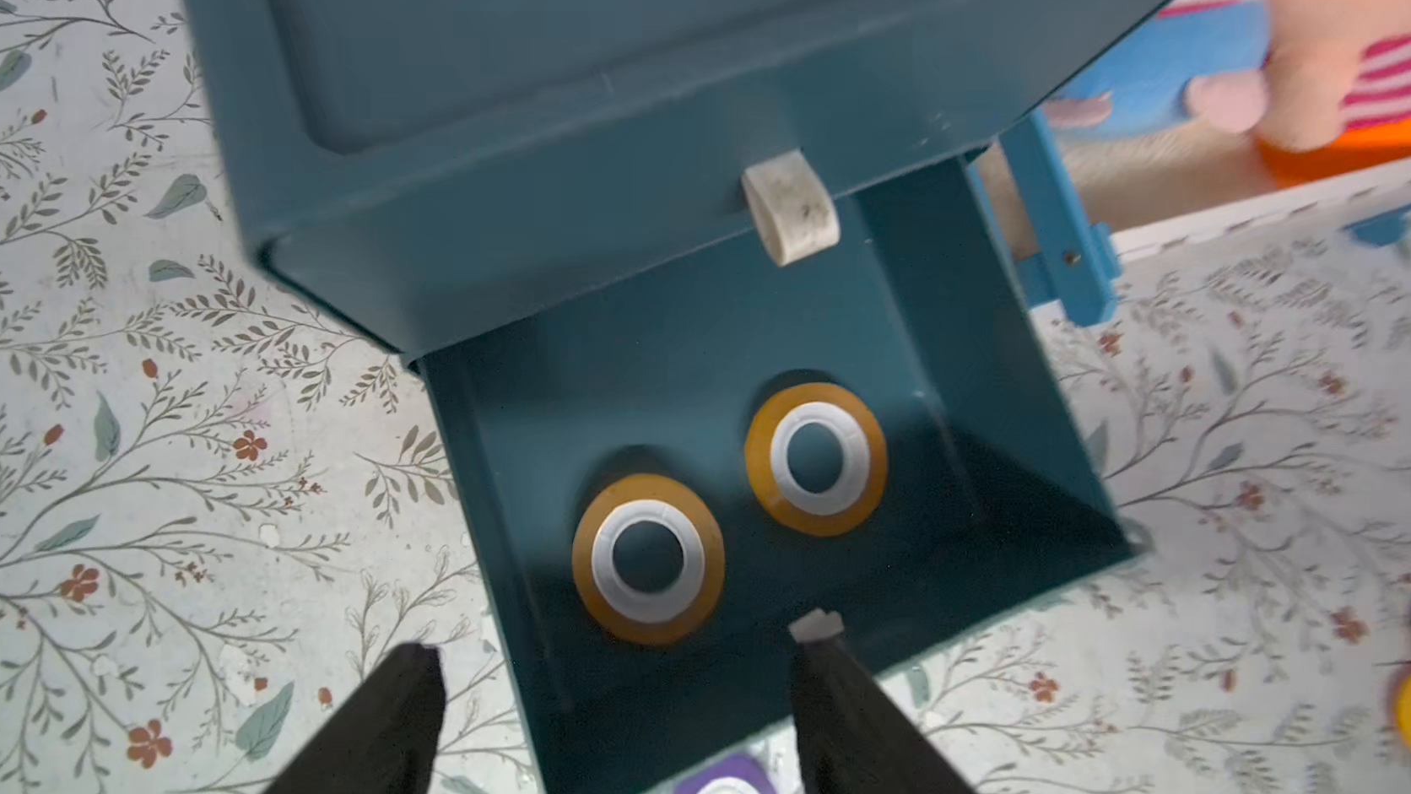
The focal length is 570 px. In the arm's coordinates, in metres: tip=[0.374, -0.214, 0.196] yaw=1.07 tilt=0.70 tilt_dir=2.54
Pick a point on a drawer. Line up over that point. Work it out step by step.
Drawer: at (957, 410)
Spot straight below the gripper: (604, 571)
Offset right in the picture ~ 0.138 m
Offset up in the picture ~ 0.055 m
Picture right, in the arm's axes = (cos(yaw), sin(yaw)) = (cos(1.07), sin(1.07)) = (0.480, 0.877)
Picture up, in the arm's axes = (-sin(yaw), cos(yaw)) = (-0.877, 0.480)
Move = offset right * picture right + offset up * picture up = 0.138 * (0.480, 0.877) + 0.055 * (-0.877, 0.480) = (0.018, 0.147) m
Target = tip + move = (0.374, -0.214) + (0.018, 0.147) = (0.392, -0.067) m
Length of the move = sqrt(0.018**2 + 0.147**2) = 0.148 m
Lined up already (within 0.02 m)? 0.148 >= 0.02, so no
